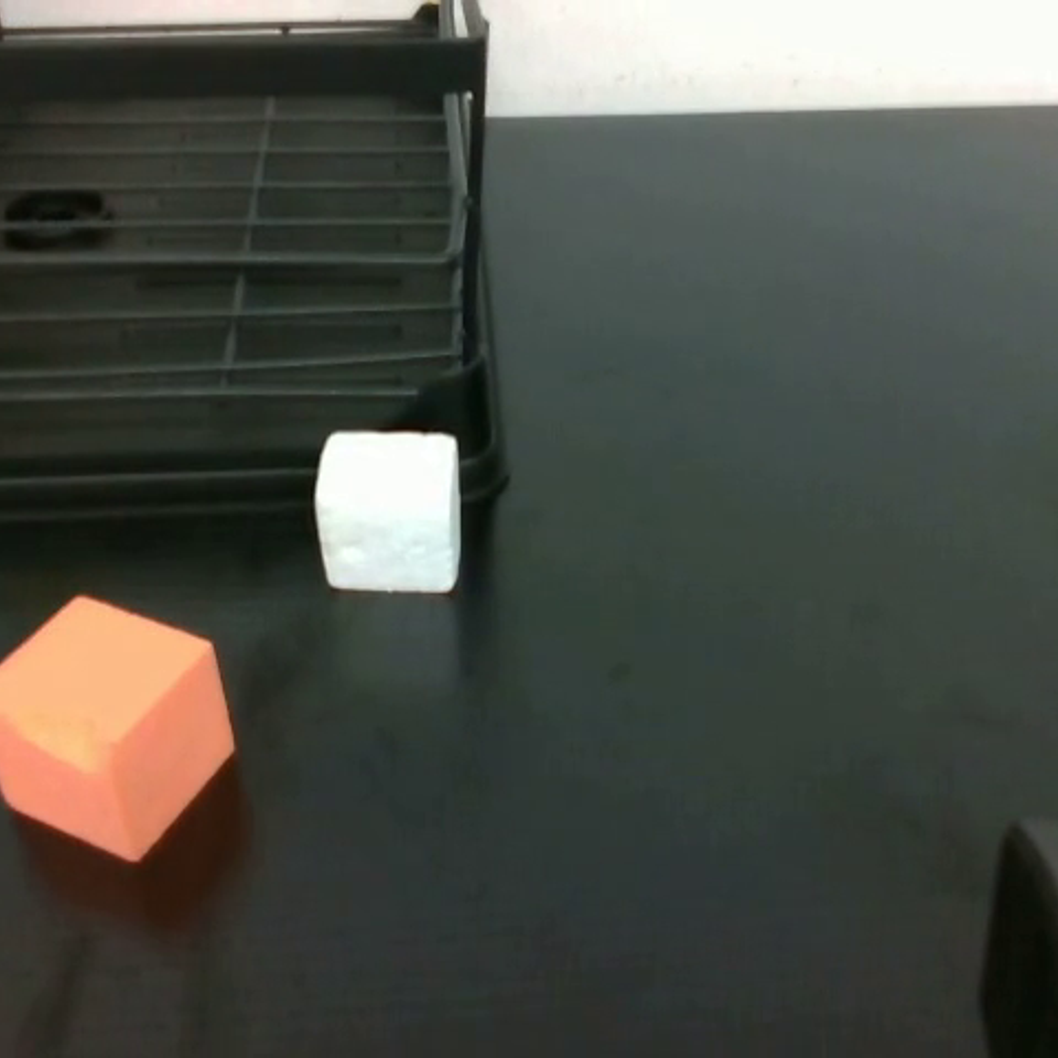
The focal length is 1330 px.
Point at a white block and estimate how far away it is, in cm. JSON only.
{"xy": [384, 490], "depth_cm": 36.0}
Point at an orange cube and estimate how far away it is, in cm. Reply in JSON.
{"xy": [102, 721], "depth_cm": 28.4}
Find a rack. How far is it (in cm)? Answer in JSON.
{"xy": [164, 254], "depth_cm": 46.6}
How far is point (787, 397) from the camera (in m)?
0.46
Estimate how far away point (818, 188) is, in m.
0.58
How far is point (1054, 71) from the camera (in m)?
0.68
